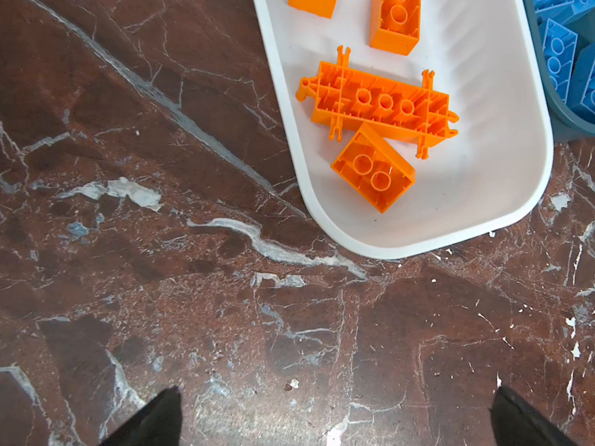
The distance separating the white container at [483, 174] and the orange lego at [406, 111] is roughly 7 cm.
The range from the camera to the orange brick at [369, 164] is 21 cm.
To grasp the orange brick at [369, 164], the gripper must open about 5 cm.
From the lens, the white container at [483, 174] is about 24 cm away.
